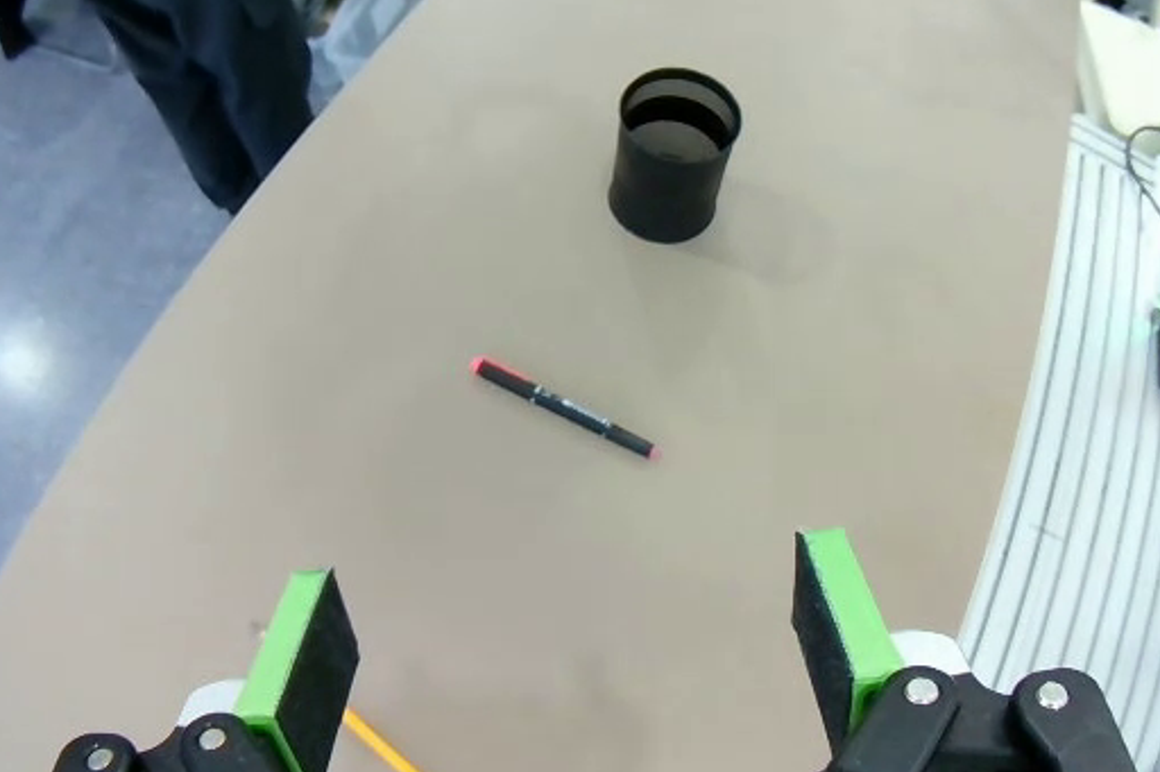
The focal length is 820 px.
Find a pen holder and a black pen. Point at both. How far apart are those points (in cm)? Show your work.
Pen holder: pixel (678, 112), depth: about 56.5 cm
Black pen: pixel (481, 365), depth: about 54.8 cm
Offset in the image plane: about 22.5 cm
Depth offset = 56.5 - 54.8 = 1.7 cm
Total distance = sqrt(offset in the image plane^2 + depth offset^2) = sqrt(22.5^2 + 1.7^2) = 22.6 cm
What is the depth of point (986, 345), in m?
0.571
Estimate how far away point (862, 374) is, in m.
0.560
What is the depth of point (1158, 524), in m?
0.644
